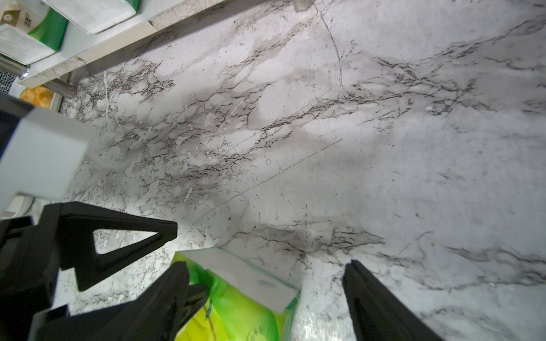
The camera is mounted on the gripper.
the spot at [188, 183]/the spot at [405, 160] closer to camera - The spot at [405, 160]
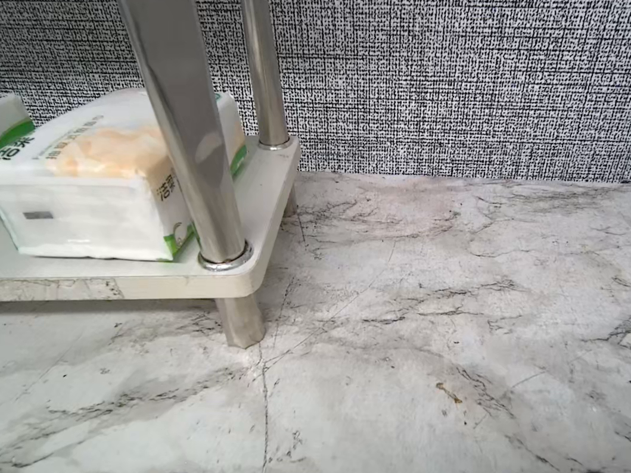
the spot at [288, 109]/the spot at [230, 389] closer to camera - The spot at [230, 389]
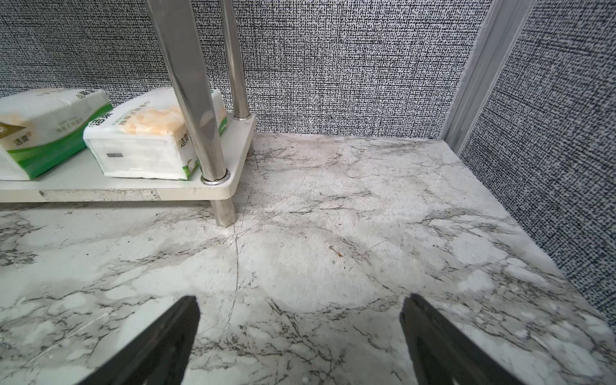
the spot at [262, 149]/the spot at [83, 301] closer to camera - The spot at [83, 301]
